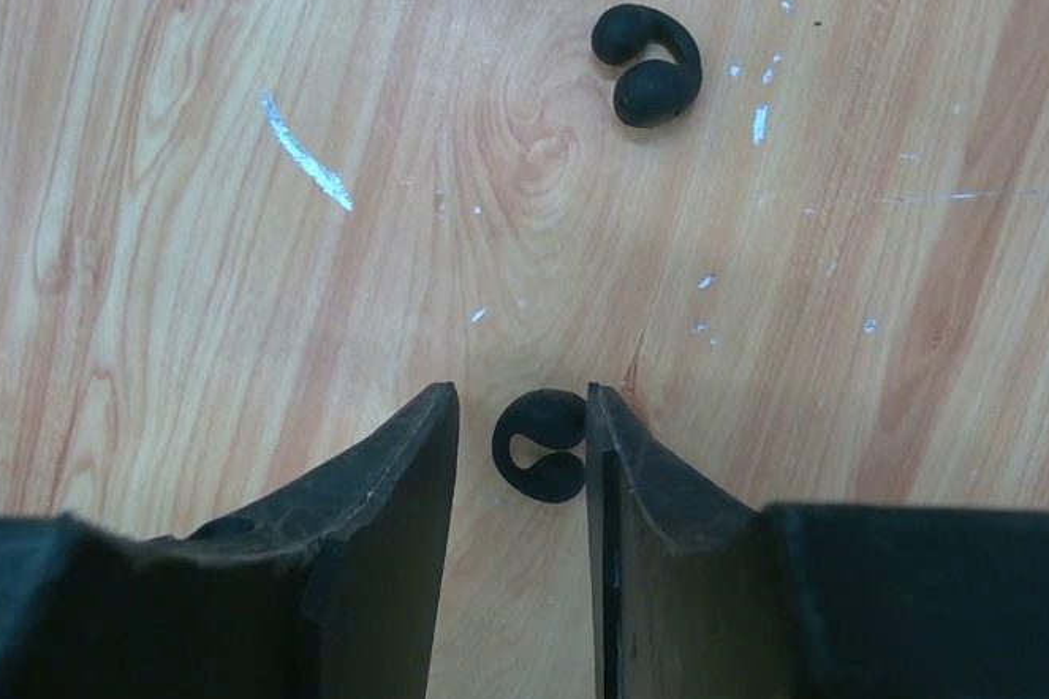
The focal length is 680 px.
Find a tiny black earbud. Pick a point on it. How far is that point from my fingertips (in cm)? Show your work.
Where the fingertips would meet: at (511, 407), depth ≈ 14.9 cm
Tiny black earbud: at (660, 84), depth ≈ 14.3 cm
Forward = object depth - fingertip depth = 14.3 - 14.9 = -0.6 cm
Right of the fingertips ≈ 3.2 cm
Down from the fingertips ≈ -6.9 cm
Distance = sqrt(forward^2 + right^2 + down^2) = sqrt((-0.6)^2 + 3.2^2 + (-6.9)^2) = 7.6 cm
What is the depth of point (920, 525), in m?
0.033
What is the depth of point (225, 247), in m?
0.164
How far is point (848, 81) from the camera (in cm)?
15.5
